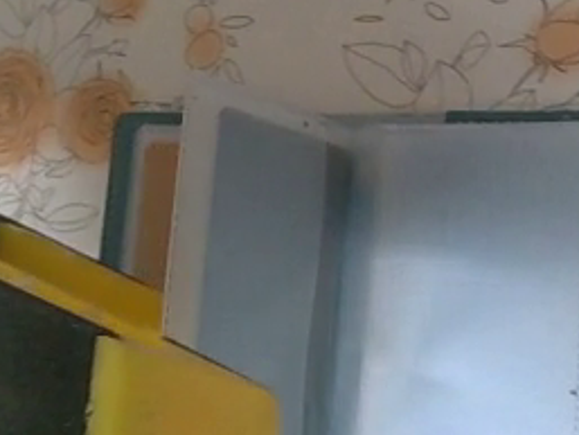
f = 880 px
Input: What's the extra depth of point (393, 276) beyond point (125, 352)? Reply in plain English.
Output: Point (393, 276) is 0.086 m farther back.
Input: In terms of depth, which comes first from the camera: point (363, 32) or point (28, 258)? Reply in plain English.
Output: Looks like point (28, 258).
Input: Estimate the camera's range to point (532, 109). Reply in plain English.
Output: It's about 0.200 m away.
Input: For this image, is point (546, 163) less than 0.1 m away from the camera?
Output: No.
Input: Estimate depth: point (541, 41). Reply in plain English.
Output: Maybe 0.201 m.
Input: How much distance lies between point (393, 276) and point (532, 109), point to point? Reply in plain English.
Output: Around 0.050 m, point to point.
